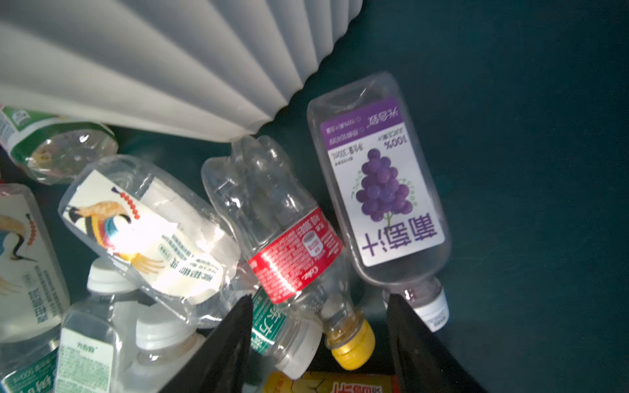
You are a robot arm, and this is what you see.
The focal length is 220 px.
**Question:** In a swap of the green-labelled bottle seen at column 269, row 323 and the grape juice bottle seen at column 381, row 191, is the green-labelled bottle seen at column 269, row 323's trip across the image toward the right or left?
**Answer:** right

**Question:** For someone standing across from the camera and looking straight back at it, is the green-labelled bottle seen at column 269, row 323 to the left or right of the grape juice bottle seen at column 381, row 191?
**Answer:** right

